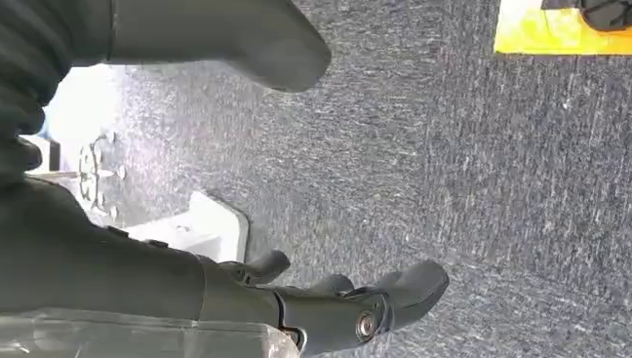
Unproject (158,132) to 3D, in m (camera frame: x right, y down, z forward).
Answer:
(-0.484, -0.145, 1.317)

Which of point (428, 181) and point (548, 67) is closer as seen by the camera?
point (548, 67)

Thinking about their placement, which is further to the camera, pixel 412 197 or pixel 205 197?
pixel 205 197

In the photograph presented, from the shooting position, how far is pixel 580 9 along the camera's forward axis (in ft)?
1.578

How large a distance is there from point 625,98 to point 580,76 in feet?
0.182

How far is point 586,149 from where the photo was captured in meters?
0.496

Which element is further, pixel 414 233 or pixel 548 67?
pixel 414 233

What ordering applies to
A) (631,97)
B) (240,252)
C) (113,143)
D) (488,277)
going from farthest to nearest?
(113,143) > (240,252) > (488,277) > (631,97)

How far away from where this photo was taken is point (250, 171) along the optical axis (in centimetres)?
98.8

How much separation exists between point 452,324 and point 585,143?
12.76 inches

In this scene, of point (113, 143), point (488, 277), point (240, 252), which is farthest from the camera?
point (113, 143)

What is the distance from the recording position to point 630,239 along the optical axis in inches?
18.49

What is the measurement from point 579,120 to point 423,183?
0.236m

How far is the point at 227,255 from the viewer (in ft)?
3.400

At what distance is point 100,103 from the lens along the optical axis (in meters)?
1.658

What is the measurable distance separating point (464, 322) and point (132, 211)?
1231mm

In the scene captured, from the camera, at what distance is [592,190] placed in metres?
0.494

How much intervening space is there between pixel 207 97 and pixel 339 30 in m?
0.473

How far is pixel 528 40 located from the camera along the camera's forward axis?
1.763 ft

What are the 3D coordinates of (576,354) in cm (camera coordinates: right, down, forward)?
(32.9, 22.1, 51.7)

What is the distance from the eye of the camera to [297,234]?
88.1cm

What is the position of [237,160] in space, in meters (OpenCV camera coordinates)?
(-0.188, -0.045, 1.024)

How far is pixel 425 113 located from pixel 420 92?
1.40 inches
